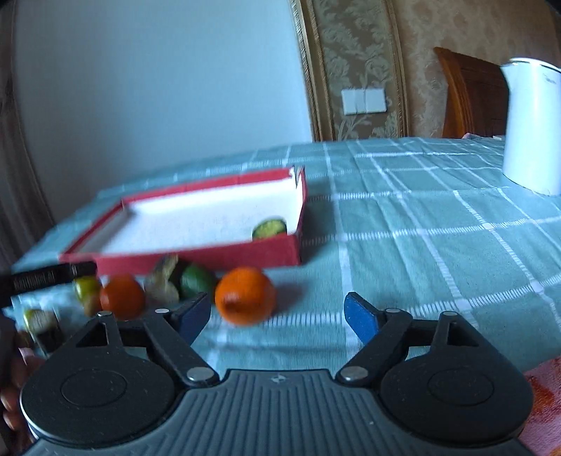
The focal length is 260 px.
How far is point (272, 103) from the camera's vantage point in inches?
33.91

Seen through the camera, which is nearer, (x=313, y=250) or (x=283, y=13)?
(x=313, y=250)

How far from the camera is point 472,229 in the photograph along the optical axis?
0.231m

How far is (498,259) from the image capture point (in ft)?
0.600

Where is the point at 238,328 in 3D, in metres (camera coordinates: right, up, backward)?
(-0.028, -0.069, -0.181)

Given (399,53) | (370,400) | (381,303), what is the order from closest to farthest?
(370,400) → (381,303) → (399,53)

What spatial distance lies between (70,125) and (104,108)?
18.5 cm

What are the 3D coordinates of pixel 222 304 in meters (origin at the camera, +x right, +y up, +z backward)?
(-0.037, -0.048, -0.171)

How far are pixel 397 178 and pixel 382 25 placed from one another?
0.795 m

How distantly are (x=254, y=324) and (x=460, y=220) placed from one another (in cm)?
25.3

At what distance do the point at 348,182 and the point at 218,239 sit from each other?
0.216m

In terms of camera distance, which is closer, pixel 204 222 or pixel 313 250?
pixel 313 250

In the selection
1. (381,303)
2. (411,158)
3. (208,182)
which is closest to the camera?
(381,303)

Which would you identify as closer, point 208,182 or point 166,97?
point 208,182

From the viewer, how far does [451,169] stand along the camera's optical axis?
1.280 ft

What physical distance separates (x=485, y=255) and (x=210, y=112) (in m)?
0.912

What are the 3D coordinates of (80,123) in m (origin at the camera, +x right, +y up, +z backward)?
(-0.793, 0.442, -0.767)

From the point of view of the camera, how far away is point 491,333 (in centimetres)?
12.6

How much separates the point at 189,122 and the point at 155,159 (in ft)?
0.630

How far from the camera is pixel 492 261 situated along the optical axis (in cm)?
18.3

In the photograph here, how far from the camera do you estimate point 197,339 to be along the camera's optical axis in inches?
6.92

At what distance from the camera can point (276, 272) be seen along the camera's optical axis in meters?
0.232

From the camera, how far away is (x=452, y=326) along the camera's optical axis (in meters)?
0.074
